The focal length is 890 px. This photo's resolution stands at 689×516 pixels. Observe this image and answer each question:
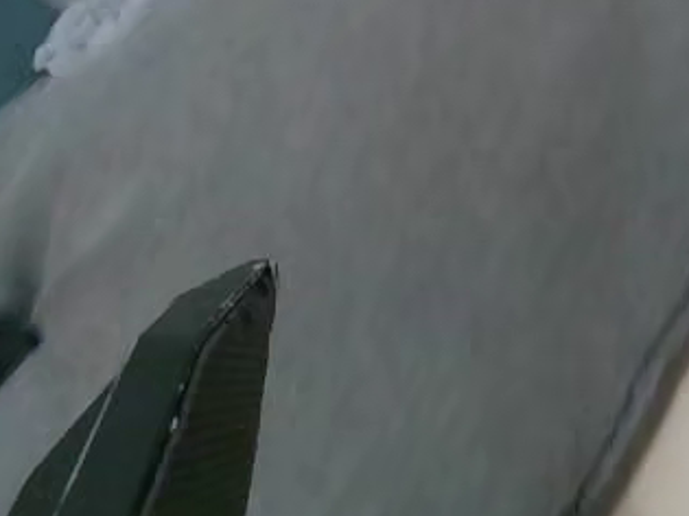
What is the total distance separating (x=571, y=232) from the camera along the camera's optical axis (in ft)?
0.691

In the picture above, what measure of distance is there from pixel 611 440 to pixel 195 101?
0.143 meters

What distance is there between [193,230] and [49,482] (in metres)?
0.164

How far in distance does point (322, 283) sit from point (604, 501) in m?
0.084

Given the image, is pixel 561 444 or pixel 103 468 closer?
pixel 103 468

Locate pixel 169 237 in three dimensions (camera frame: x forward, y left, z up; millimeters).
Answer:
(245, 46, 6)

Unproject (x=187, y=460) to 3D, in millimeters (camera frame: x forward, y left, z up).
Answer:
(82, 13, -17)

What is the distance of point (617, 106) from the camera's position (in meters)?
0.216

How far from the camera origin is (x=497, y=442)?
207 mm

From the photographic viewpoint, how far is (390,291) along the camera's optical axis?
0.211 meters

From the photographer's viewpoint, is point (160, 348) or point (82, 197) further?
point (82, 197)

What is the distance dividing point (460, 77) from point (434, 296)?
0.056 m

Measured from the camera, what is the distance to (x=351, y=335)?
21.2cm

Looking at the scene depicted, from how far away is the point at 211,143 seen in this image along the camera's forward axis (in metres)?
0.245

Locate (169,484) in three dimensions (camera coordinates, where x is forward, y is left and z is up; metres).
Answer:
(0.078, 0.014, -0.018)

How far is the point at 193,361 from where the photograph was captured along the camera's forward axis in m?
0.087

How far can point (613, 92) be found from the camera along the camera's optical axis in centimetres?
21.6

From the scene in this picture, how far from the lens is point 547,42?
0.719 feet

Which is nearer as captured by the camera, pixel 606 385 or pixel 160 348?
pixel 160 348
